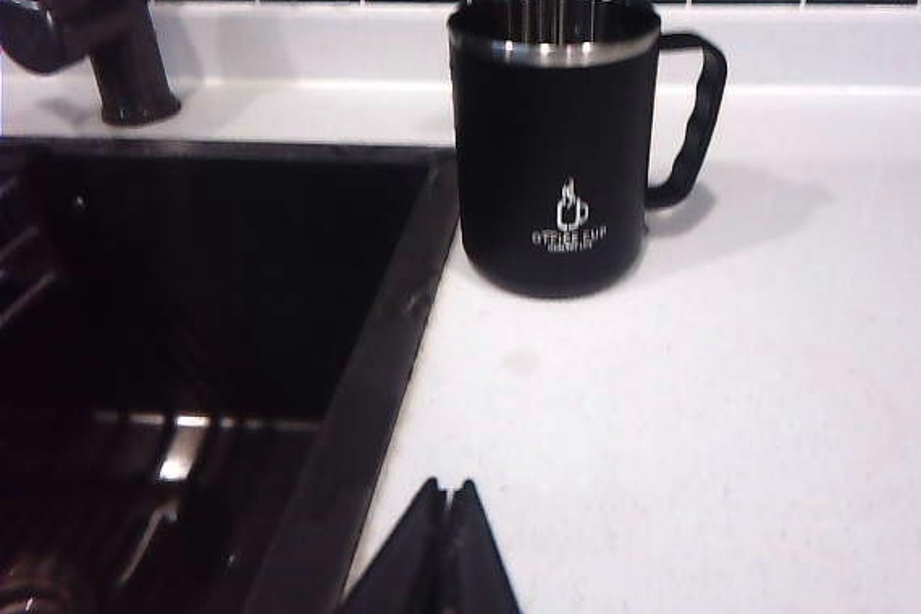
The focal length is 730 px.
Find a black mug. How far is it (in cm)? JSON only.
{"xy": [555, 65], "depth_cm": 25.9}
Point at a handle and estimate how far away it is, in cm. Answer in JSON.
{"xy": [687, 165], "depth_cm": 33.5}
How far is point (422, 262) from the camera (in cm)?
33.9
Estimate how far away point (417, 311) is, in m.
0.308
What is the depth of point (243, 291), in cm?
47.7
